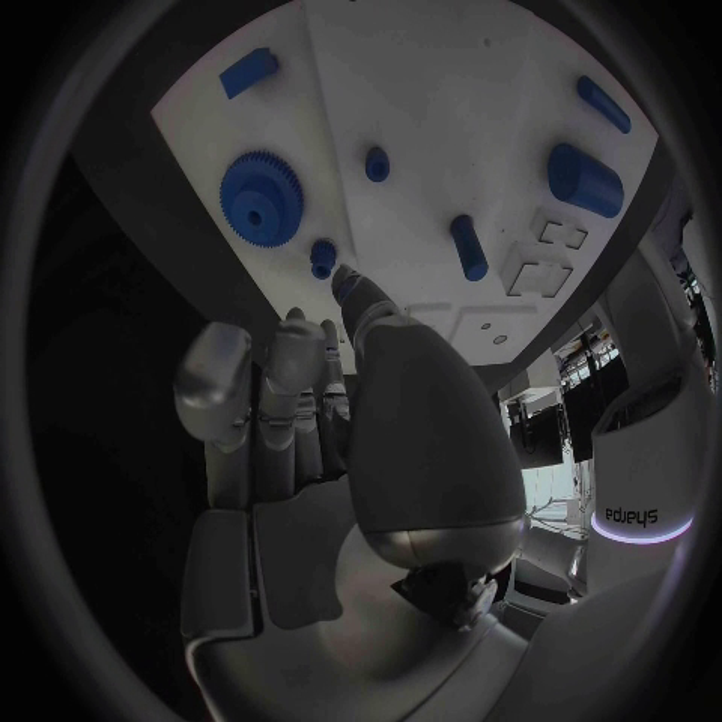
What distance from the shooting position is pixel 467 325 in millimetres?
231

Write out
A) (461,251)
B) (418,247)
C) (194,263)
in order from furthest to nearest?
(194,263) → (418,247) → (461,251)

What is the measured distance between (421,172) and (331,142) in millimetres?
56

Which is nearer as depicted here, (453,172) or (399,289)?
(453,172)

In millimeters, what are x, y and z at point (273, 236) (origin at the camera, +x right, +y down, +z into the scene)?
(-59, -71, 128)

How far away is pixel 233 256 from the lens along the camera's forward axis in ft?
0.55

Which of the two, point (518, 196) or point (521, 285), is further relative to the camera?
point (521, 285)

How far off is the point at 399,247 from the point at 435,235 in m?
0.03

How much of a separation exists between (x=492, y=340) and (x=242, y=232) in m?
0.32

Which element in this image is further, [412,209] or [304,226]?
[304,226]

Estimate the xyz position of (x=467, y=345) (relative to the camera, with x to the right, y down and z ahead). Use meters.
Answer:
(0.164, -0.018, 0.272)

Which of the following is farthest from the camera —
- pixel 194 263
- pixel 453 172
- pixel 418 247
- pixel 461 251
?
pixel 194 263

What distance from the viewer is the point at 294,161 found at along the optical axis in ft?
0.34

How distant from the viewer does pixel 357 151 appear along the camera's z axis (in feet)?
0.30

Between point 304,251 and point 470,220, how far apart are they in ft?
0.44

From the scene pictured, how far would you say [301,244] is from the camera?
6.18 inches

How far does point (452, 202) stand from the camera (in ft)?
0.36

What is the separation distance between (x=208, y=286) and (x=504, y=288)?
325 millimetres

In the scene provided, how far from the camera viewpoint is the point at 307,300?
215 millimetres

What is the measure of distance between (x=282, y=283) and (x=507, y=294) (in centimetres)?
22.6

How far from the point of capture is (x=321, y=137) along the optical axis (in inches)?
3.62

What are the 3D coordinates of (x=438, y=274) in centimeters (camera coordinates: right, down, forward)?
(8.0, -6.6, 17.9)

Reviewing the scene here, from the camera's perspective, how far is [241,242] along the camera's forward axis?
5.91 inches
